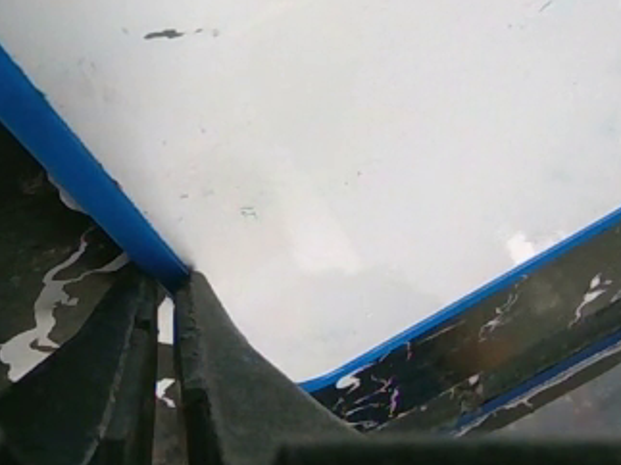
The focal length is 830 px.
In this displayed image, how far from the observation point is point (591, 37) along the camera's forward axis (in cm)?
15.1

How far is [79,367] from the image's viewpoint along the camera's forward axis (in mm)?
92

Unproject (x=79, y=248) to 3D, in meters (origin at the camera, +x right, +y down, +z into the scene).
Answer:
(-0.037, 0.003, 0.131)

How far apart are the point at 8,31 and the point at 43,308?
6.5cm

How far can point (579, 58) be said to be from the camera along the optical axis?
6.13 inches

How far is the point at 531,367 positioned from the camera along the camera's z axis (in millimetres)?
371

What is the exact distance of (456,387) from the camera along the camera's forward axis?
0.336 metres

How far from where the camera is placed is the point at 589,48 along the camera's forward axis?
0.154m

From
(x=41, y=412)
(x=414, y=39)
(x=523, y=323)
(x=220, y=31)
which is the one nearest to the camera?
(x=41, y=412)

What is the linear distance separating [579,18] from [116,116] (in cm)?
8.2

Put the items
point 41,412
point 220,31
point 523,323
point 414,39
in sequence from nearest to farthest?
1. point 41,412
2. point 220,31
3. point 414,39
4. point 523,323

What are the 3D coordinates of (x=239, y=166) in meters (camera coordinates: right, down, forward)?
(-0.011, -0.010, 0.129)

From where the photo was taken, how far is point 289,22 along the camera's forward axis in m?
0.109

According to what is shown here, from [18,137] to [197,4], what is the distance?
28 millimetres

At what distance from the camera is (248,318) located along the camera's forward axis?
0.174m

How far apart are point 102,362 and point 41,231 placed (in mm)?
36

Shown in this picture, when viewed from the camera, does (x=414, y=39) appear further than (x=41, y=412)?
Yes

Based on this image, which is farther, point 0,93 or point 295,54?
point 295,54

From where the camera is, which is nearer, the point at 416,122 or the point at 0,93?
the point at 0,93

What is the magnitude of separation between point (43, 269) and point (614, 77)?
0.113m

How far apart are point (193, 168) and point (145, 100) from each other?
0.019 meters

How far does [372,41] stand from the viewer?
121 mm

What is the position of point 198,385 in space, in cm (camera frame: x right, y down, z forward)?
(-1.2, 1.6, 8.9)
